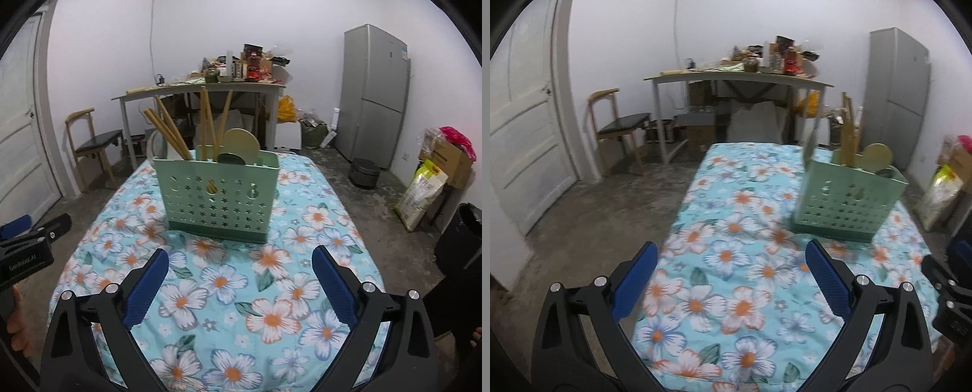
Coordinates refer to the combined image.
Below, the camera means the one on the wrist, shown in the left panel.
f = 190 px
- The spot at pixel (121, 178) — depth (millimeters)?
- 1445 mm.
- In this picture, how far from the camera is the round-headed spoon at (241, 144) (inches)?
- 10.2 in.
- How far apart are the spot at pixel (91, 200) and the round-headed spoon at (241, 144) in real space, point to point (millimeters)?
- 1515 mm.
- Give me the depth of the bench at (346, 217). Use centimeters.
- 35.9 cm.
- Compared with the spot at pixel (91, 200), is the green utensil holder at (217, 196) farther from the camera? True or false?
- False.
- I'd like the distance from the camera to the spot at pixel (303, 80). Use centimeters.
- 181.2 cm.
